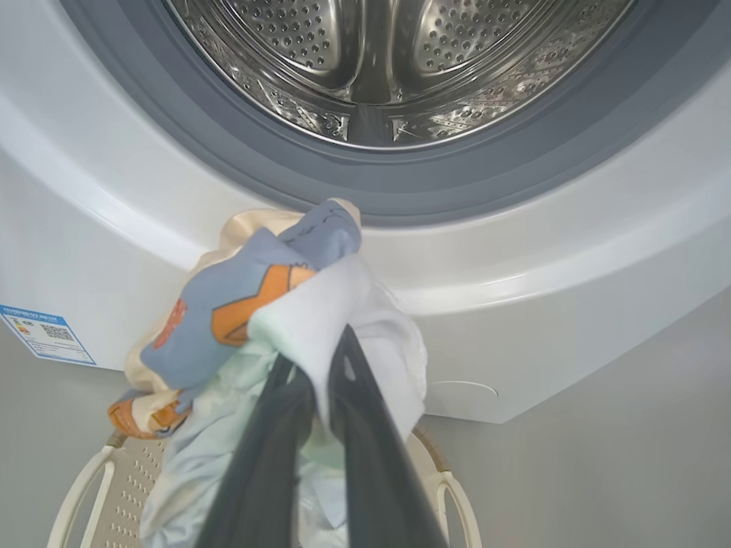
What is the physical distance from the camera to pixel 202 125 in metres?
0.200

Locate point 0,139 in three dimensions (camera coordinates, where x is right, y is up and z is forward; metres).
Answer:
(-0.203, 0.075, 0.179)

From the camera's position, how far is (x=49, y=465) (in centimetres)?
35.1

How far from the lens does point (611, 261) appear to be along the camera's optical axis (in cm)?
26.8

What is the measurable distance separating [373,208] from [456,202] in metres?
0.054

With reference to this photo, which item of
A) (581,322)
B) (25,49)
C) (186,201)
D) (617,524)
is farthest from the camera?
(617,524)

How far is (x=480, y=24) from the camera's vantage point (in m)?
0.476

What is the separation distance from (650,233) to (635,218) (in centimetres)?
1.5

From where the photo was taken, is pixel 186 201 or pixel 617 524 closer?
pixel 186 201

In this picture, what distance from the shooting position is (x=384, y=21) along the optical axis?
459mm

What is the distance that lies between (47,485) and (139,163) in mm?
364

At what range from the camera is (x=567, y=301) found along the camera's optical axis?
0.296 meters

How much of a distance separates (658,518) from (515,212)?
512 mm

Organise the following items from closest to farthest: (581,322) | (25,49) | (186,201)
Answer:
(25,49) < (186,201) < (581,322)

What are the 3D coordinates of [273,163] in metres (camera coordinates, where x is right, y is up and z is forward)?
(-0.057, 0.068, 0.224)

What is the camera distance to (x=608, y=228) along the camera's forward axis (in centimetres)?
26.0

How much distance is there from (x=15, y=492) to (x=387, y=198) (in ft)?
1.515

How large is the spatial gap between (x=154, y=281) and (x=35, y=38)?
0.167 m

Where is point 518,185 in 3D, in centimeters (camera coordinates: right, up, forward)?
(9.3, 5.4, 23.6)

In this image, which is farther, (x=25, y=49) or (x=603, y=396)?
(x=603, y=396)

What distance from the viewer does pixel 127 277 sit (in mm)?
266

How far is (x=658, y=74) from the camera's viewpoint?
0.629 feet

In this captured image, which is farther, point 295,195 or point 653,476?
point 653,476
